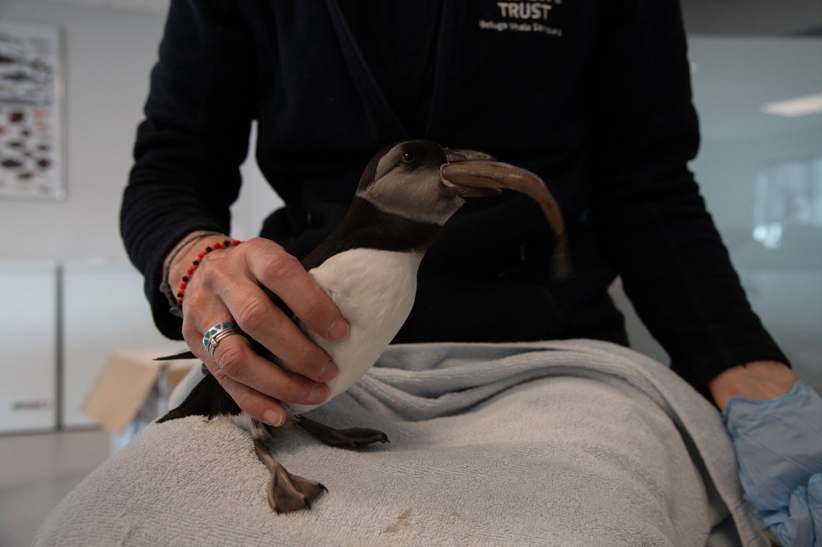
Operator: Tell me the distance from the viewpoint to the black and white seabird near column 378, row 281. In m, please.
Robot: Approximately 0.554 m.
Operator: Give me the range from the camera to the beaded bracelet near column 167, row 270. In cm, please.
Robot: Maybe 71.3 cm.
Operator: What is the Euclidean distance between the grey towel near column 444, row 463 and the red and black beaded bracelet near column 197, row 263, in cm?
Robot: That's roughly 23.0 cm.
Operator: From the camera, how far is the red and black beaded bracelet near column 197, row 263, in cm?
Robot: Depth: 64.3 cm.
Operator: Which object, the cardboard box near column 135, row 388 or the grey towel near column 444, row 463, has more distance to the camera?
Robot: It's the cardboard box.
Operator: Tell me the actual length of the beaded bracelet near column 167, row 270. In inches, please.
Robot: Maybe 2.6 in.
